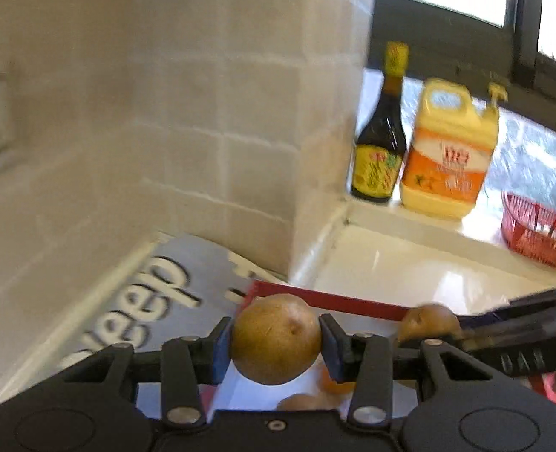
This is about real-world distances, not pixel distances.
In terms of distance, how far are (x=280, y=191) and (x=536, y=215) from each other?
47.9 cm

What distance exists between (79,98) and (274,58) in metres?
0.18

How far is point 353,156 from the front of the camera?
1.667 feet

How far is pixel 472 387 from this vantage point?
0.06 metres

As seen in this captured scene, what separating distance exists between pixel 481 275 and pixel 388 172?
0.778 feet

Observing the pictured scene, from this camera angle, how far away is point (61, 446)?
39 mm

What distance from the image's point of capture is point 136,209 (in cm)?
36.2

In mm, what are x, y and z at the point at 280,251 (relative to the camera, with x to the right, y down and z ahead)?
(3, 27, 336)

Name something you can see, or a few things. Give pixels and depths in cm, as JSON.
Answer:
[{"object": "red basket", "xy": [543, 236], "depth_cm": 39.5}, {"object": "dark sauce bottle", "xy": [381, 136], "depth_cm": 47.0}, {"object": "round brown fruit", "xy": [276, 338], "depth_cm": 11.9}, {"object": "yellow jug", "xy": [447, 149], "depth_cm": 43.6}]

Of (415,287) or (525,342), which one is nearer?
(525,342)

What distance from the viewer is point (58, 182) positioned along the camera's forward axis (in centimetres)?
24.3

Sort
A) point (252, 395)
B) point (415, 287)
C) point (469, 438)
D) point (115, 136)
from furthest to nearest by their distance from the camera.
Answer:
point (415, 287)
point (115, 136)
point (252, 395)
point (469, 438)

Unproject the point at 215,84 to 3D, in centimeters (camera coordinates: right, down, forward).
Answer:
(-5.6, -12.8, 26.3)

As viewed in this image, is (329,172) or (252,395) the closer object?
(252,395)

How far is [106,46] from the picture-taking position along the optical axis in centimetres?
24.1

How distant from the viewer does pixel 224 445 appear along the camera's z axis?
49mm

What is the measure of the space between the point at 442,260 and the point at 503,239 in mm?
142

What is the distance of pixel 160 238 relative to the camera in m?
0.38
